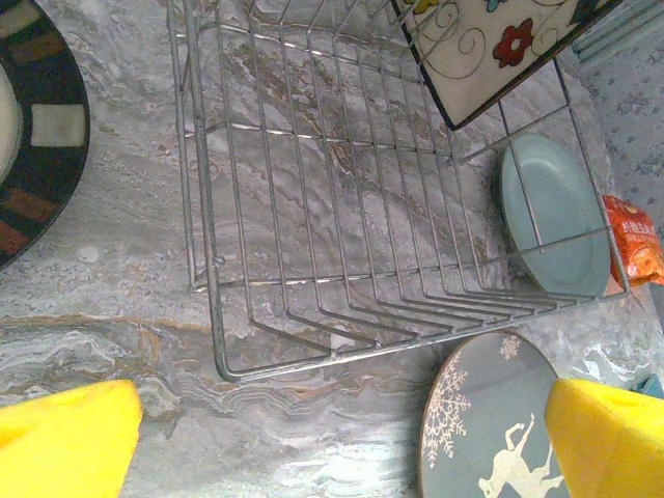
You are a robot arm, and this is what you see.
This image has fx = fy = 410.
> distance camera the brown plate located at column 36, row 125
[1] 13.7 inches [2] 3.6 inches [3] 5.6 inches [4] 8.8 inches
[4]
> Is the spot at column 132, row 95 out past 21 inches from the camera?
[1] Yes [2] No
[2]
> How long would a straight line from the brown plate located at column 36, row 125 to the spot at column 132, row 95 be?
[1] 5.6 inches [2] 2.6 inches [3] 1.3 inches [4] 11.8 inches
[2]
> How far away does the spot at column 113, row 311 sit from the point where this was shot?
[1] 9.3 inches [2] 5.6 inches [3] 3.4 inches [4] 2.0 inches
[1]
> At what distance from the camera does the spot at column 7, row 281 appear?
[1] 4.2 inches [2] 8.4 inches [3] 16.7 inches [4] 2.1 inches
[2]
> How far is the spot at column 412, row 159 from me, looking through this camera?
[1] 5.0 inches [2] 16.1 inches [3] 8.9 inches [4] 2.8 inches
[2]
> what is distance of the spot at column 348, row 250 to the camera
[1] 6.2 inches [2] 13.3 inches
[2]
